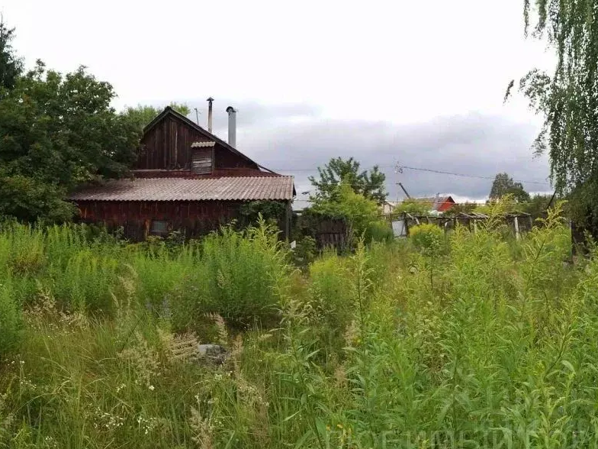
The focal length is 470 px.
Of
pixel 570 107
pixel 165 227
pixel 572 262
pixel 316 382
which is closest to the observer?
pixel 316 382

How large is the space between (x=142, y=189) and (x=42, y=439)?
59.8ft

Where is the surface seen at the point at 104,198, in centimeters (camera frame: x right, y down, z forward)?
(-778, -105, 1856)

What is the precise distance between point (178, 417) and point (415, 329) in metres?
1.74

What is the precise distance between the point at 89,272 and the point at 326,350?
11.2ft

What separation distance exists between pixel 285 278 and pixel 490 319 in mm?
1001

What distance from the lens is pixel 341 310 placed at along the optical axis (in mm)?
4904

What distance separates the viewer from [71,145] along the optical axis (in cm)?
1901

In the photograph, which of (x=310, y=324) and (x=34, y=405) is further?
(x=310, y=324)

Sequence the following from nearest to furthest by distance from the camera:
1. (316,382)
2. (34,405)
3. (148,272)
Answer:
(316,382)
(34,405)
(148,272)

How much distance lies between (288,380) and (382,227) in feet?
62.5

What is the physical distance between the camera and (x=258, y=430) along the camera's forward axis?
8.86 ft

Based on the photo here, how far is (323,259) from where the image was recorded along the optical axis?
9945 mm

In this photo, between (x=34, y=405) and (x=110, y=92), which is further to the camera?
(x=110, y=92)

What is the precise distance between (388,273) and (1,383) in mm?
5639

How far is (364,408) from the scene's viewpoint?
6.19 feet

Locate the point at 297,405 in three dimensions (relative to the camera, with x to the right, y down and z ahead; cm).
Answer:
(-1, 113, 290)

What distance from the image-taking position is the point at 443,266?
196 inches

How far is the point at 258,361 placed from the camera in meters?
3.65

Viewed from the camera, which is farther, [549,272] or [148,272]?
[148,272]

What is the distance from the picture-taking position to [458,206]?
29.7m

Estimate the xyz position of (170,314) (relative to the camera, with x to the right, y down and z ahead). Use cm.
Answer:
(-128, 89, 460)

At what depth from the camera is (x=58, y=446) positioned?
2662mm
